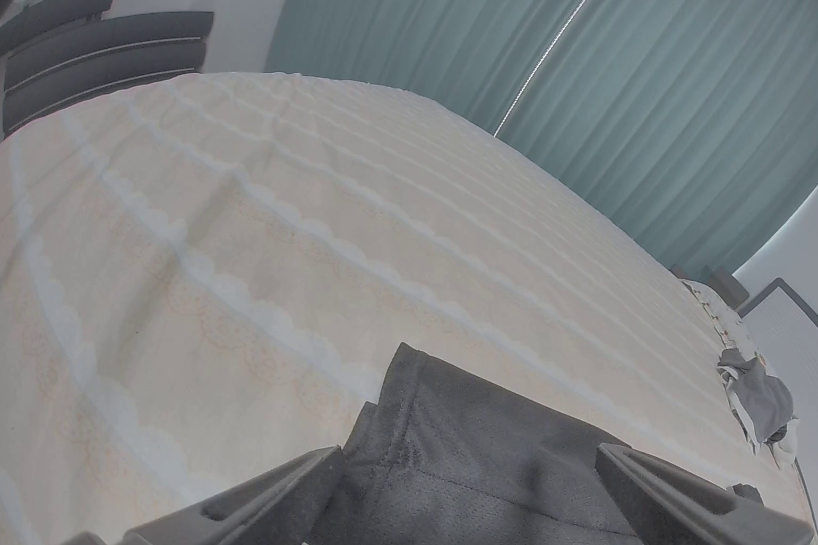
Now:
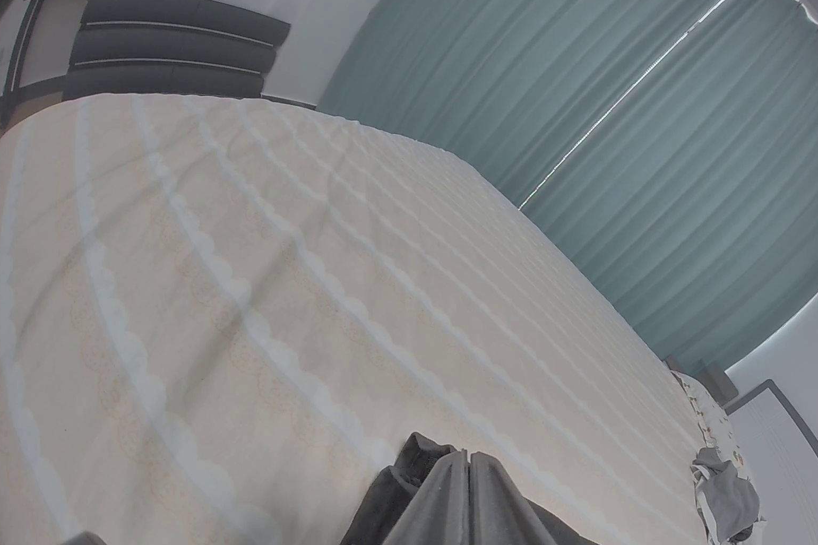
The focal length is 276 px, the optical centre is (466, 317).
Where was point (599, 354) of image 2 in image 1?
[606, 260]
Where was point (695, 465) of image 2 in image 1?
[721, 367]
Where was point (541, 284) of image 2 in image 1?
[530, 197]
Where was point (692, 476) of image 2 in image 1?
[721, 378]
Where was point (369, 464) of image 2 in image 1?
[352, 395]
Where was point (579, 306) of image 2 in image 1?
[576, 217]
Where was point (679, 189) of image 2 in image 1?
[659, 90]
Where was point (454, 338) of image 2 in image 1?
[440, 247]
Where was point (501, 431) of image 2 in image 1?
[516, 339]
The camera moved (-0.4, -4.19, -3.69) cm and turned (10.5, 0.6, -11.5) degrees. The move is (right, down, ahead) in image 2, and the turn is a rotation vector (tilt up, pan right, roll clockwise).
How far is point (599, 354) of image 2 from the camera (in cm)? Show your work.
In image 1: (606, 260)
Lens distortion: too large to triangulate
Depth: about 56.7 cm
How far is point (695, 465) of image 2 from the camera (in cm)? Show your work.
In image 1: (721, 367)
Lens distortion: too large to triangulate
Depth: about 54.4 cm
